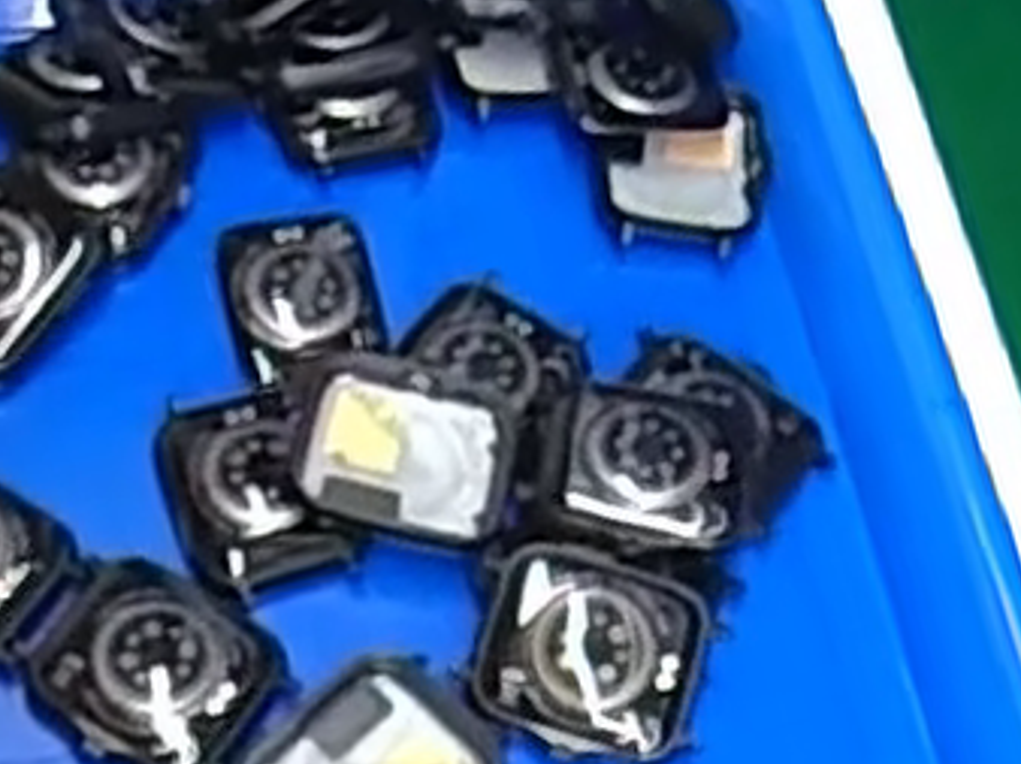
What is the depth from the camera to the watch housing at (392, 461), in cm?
43.7
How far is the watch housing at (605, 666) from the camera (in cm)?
41.8
